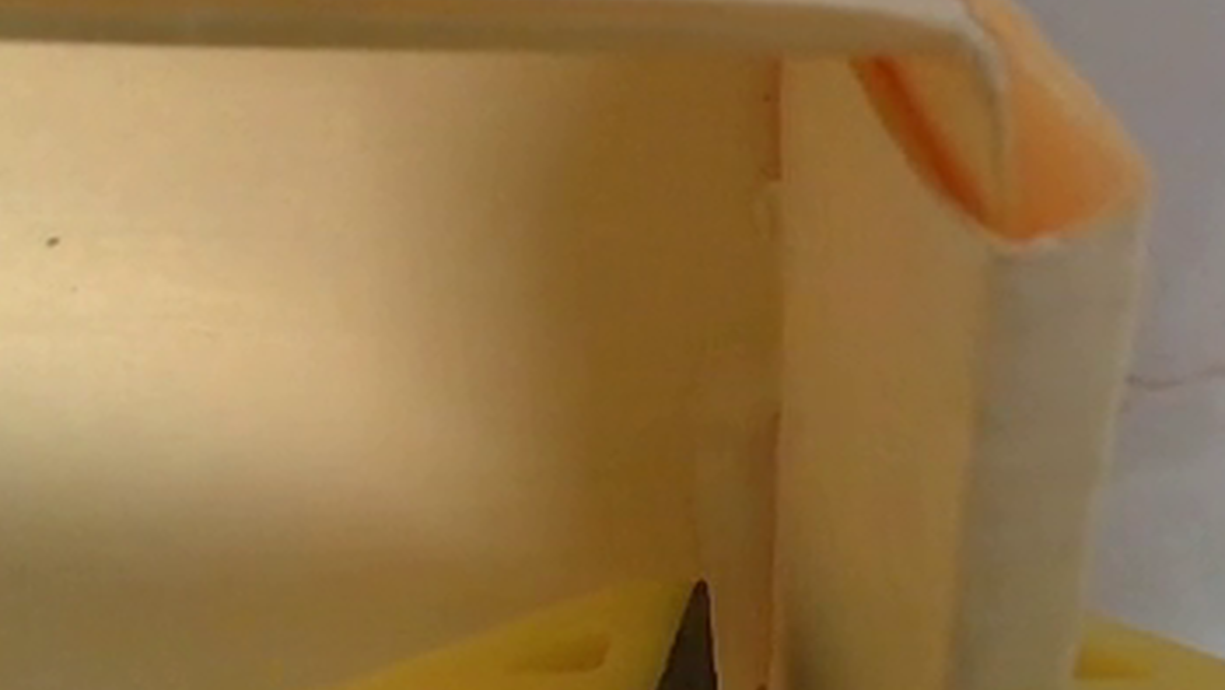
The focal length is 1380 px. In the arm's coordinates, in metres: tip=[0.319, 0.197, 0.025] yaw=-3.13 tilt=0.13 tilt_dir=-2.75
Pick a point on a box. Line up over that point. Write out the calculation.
Box: pixel (225, 369)
Where the gripper would land: (828, 646)
Offset right in the picture: about -0.039 m
Offset up in the picture: about 0.019 m
Picture right, in the arm's axes = (cos(yaw), sin(yaw)) = (cos(-3.13), sin(-3.13)) = (-1.000, -0.012)
Picture up, in the arm's axes = (-sin(yaw), cos(yaw)) = (0.012, -1.000)
Move = offset right * picture right + offset up * picture up = -0.039 * (-1.000, -0.012) + 0.019 * (0.012, -1.000) = (0.039, -0.019) m
Target = tip + move = (0.319, 0.197) + (0.039, -0.019) = (0.358, 0.178) m
Distance to move = sqrt(0.039^2 + (-0.019)^2) = 0.043 m
Lined up before the move (within 0.02 m)? 0.043 >= 0.02, so no
